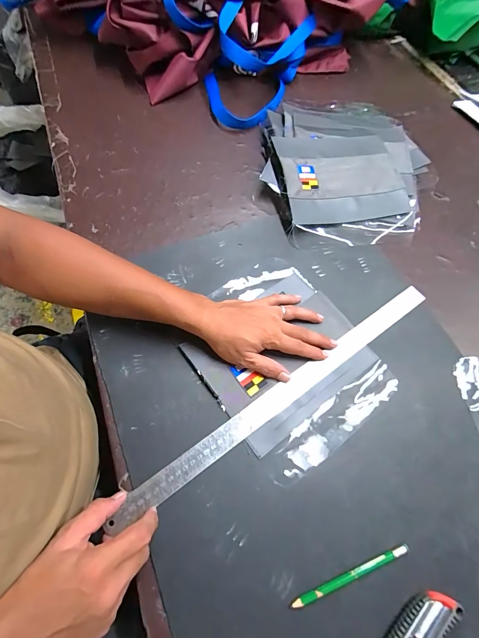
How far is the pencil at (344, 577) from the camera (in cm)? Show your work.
Opposite edges: (290, 607), (408, 547)
Real span across the view ≈ 13.8 cm
Span in the image = √((408 − 290)² + (607 − 547)²) = 132 px
Focal length ≈ 310 px
Depth = focal length × real span ÷ span in the image = 310 × 13.8 ÷ 132 = 32.4 cm
